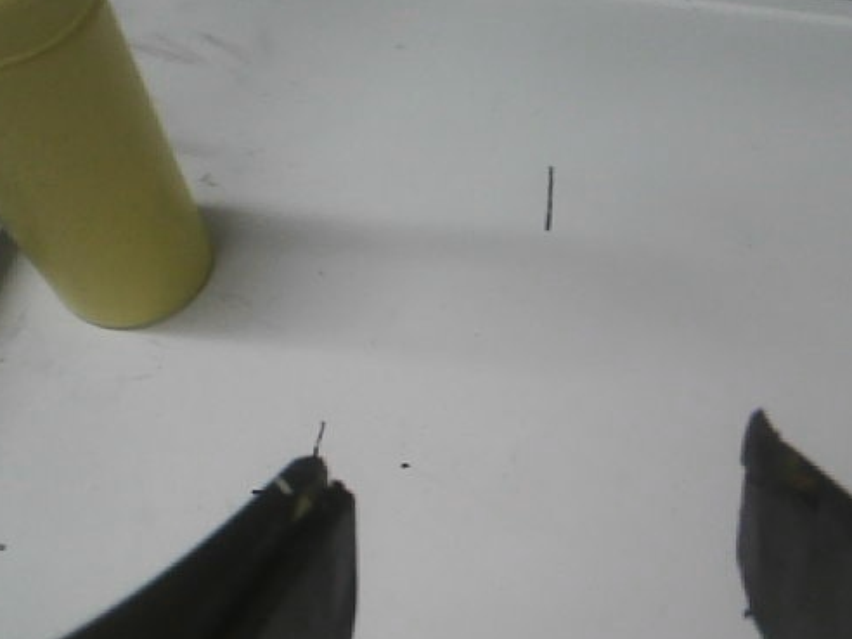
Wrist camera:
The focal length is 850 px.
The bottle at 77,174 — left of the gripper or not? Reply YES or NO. YES.
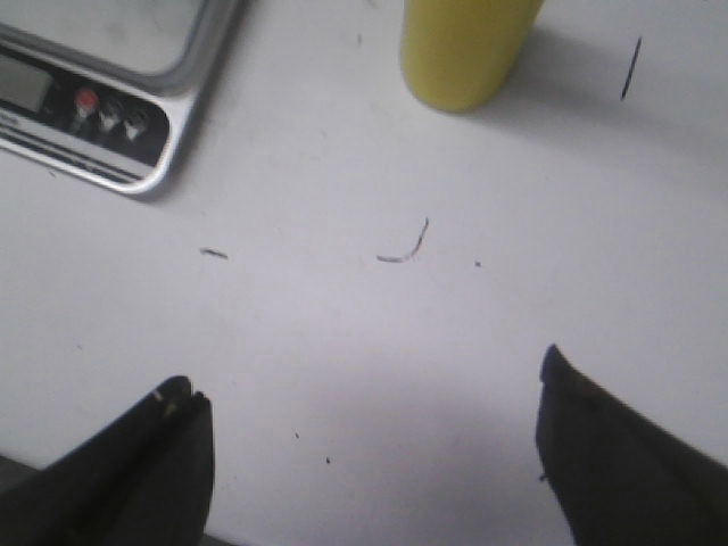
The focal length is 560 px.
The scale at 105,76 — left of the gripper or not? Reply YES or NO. YES.
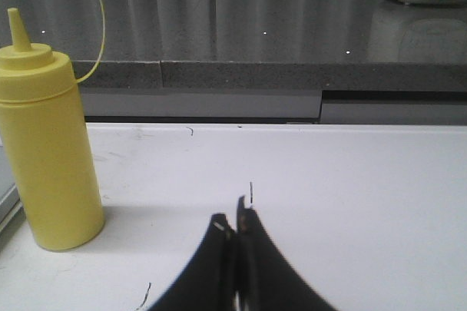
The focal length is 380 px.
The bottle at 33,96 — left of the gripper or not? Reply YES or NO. YES.
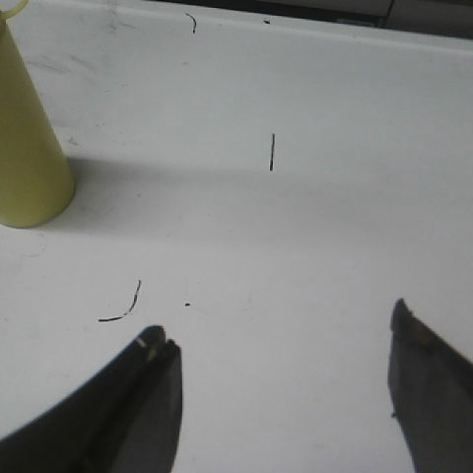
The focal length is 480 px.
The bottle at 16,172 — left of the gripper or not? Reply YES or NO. YES.
